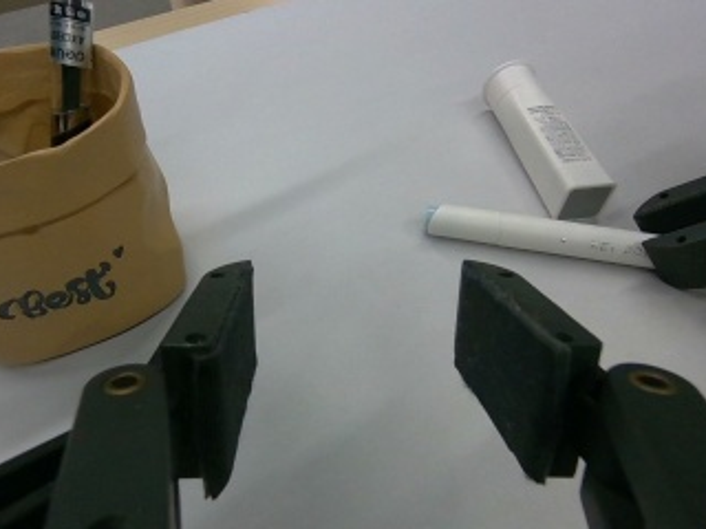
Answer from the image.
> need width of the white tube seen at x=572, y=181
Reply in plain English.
Maybe 2.4 centimetres.
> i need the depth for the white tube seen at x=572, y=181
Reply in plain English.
Looks like 18.5 centimetres.
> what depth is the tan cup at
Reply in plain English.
The tan cup sits about 12.5 centimetres away.
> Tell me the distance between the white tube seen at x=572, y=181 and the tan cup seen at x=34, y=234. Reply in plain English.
Somewhere around 18.5 centimetres.
